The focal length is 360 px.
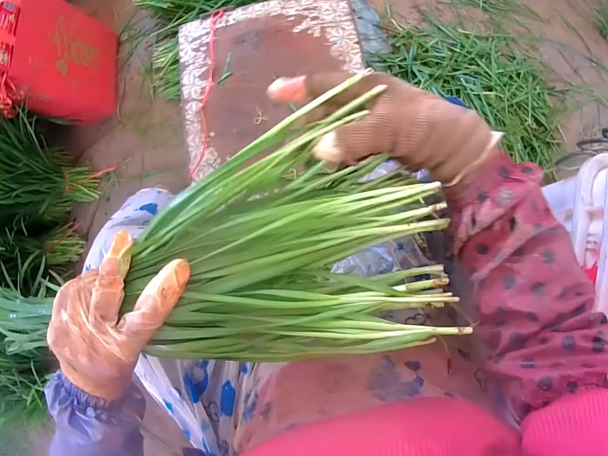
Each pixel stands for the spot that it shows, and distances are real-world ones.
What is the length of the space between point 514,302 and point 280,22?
57.6cm

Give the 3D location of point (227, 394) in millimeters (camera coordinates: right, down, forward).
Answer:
(-89, 192, 382)

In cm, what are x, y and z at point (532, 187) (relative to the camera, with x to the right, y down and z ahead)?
(16.6, -3.4, 22.5)

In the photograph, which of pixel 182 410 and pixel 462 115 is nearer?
pixel 462 115

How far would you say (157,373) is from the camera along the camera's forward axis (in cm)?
37.5

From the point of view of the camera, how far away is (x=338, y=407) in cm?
28.1

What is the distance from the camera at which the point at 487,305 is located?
26.0 cm

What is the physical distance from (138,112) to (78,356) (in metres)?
0.845

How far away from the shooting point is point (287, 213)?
249 mm

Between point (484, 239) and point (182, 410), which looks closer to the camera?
point (484, 239)

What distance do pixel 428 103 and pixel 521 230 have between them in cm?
11.4

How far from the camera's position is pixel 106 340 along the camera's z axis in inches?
8.68

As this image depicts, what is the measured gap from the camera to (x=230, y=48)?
0.581 metres

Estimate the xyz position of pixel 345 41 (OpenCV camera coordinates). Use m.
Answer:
(0.069, -0.319, 0.557)

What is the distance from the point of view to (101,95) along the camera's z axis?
33.65 inches

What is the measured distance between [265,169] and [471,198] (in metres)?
0.156

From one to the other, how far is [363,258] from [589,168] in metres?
0.411

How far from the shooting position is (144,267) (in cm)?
24.2

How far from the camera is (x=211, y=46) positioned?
58.0cm

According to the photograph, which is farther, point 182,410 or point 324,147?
point 182,410

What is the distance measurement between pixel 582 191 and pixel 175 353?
0.584 meters
